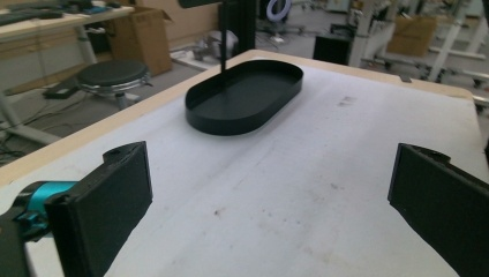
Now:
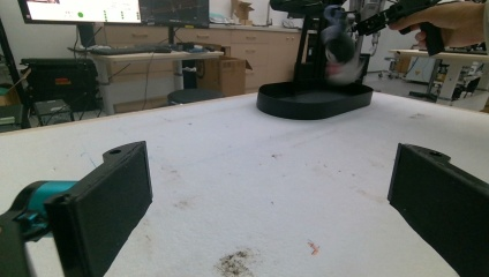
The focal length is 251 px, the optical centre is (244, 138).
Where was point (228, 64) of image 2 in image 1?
[143, 17]
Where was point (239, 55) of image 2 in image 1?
[153, 3]
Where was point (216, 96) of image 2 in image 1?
[136, 69]
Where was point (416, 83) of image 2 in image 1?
[336, 13]
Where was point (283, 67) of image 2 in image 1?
[206, 10]
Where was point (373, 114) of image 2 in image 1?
[305, 107]
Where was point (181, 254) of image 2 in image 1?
out of view
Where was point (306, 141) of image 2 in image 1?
[246, 175]
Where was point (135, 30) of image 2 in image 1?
out of view
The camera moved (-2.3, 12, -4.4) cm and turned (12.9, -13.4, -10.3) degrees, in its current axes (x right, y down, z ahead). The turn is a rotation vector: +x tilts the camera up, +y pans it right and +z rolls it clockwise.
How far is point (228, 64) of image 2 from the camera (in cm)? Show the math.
Match in image 1: (143, 17)
Lens distortion: small
Corrected for the turn = (143, 17) rotated by (-12.9, 13.4, 10.3) degrees = (227, 76)
Shift in y = 76 - 64 = 12 px
Pixels from centre = 76 - 138 = -62 px
Depth = (focal length * move down - pixels from centre * move ahead) / shift = (251 * 12 - (-62) * (-4.4)) / 12 = (3012 - 272.8) / 12 = 2739.2 / 12 = 228.3 cm
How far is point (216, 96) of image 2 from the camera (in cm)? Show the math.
Match in image 1: (136, 69)
Lens distortion: small
Corrected for the turn = (136, 69) rotated by (-12.9, 13.4, 10.3) degrees = (211, 118)
Shift in y = 118 - 96 = 22 px
Pixels from centre = 118 - 138 = -20 px
Depth = (focal length * move down - pixels from centre * move ahead) / shift = (251 * 12 - (-20) * (-4.4)) / 22 = (3012 - 88) / 22 = 2924 / 22 = 132.9 cm
